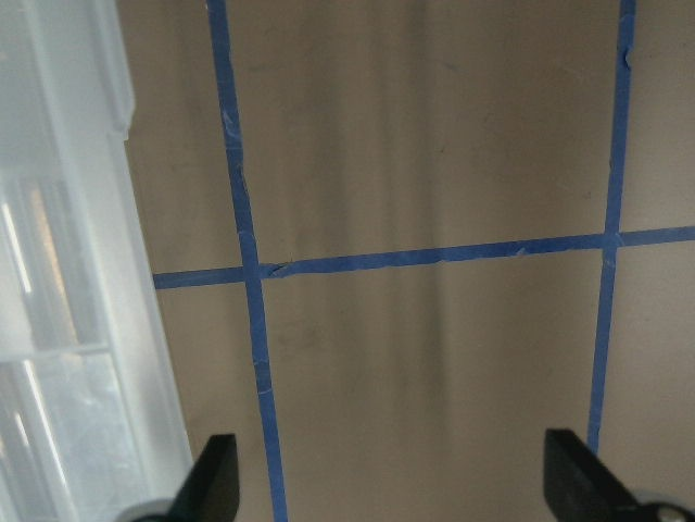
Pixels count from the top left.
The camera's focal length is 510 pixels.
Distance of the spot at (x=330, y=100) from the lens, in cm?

29.5 cm.

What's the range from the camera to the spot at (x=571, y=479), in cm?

12.6 cm.

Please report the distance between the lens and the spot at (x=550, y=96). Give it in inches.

12.1 in.

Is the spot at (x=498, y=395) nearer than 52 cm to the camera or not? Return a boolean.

True

